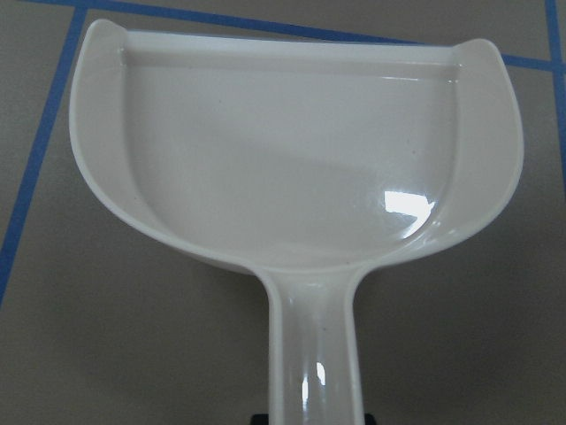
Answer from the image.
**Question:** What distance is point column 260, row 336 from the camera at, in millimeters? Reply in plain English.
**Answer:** 267 mm, roughly.

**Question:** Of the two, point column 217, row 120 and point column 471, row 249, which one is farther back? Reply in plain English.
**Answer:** Point column 471, row 249 is further away.

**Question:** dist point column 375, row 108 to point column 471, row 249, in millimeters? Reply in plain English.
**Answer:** It's about 126 mm.

